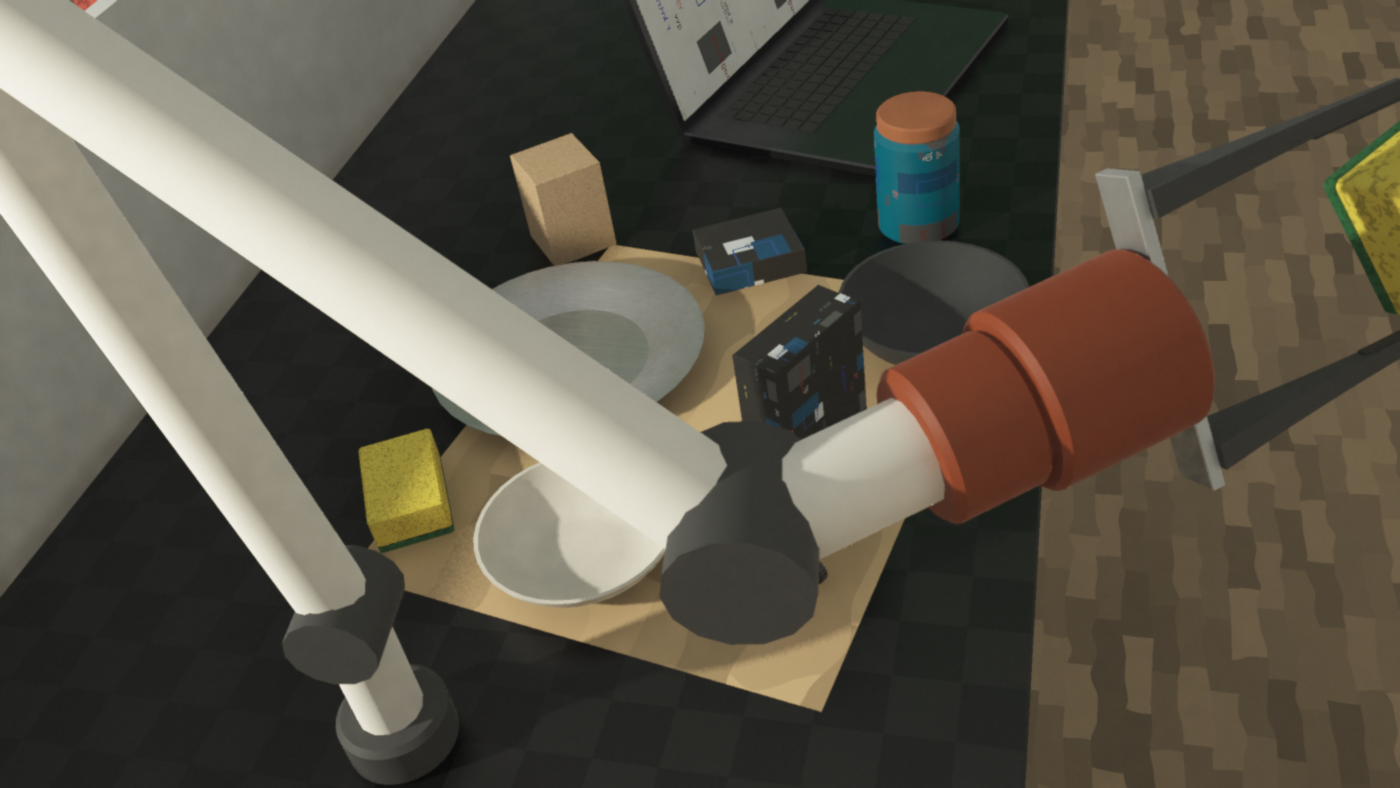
distance from camera to the box at [749, 251]:
1144 millimeters
distance from camera to point [821, 760]:
779 millimeters
distance from camera to the jar at [917, 167]:
1103 millimeters
distance from camera to the bowl at [558, 543]:
937 millimeters
distance from camera to point [1109, 279]:
463 millimeters
distance from camera to point [650, 530]:
453 millimeters
